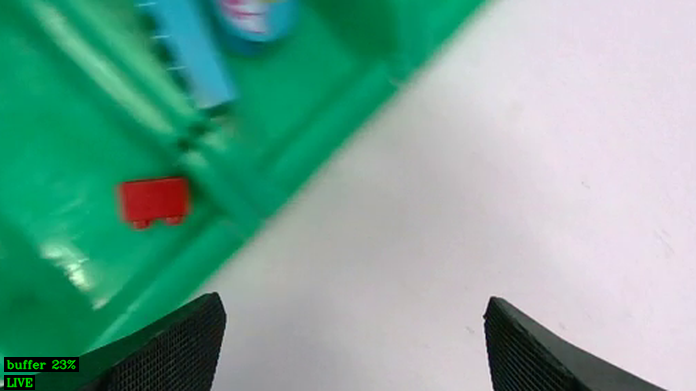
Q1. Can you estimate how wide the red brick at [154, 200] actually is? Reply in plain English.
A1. A grasp on the red brick at [154, 200] requires a jaw opening of about 0.8 in.

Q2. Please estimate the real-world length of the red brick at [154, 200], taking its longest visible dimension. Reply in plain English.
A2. The true length of the red brick at [154, 200], not its pixel size, is 1.3 in.

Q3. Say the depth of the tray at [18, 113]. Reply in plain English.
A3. The tray at [18, 113] sits 10.5 in from the camera.

